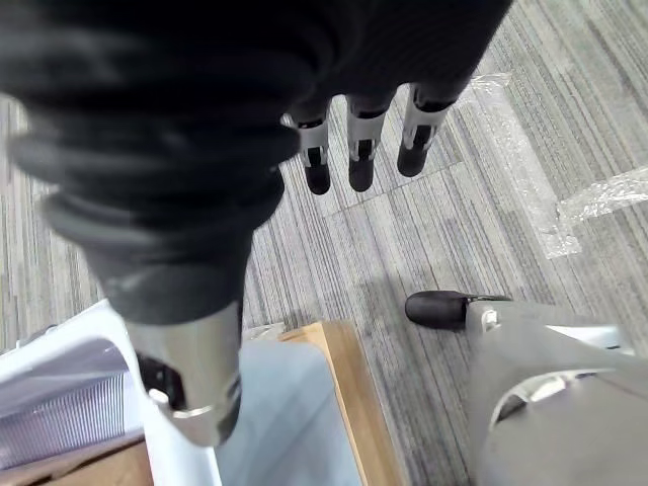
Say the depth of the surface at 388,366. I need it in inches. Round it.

It's 24in away.

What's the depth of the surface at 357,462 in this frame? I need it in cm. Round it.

45cm or so.

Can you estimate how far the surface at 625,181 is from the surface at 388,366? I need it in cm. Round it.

Somewhere around 51cm.

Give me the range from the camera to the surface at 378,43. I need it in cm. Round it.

It's about 7cm away.

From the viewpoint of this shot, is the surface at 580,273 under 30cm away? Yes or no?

no

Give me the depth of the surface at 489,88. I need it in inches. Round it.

It's roughly 25in from the lens.

